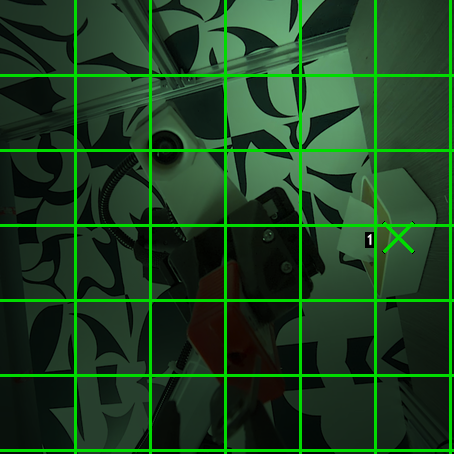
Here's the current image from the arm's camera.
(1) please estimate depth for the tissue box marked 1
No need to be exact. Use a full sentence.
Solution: The tissue box marked 1 appears at a camera distance of 44 cm.
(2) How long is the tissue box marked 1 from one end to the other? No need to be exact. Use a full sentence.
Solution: Measured end to end, the tissue box marked 1 is approximately 20 cm.
